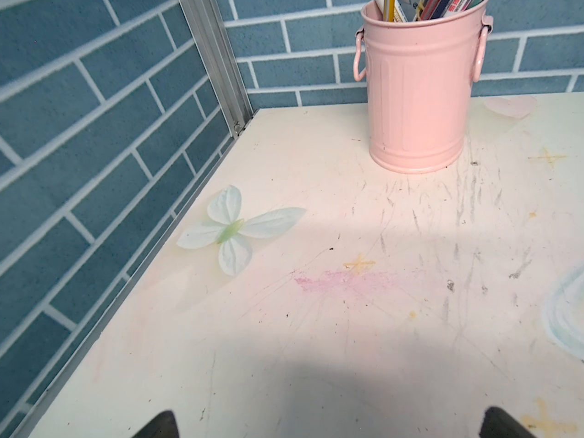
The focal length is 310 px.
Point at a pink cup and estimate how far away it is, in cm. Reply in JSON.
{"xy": [423, 68], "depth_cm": 22.6}
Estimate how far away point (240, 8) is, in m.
0.35
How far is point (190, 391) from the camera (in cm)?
19.0
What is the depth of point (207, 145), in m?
0.46
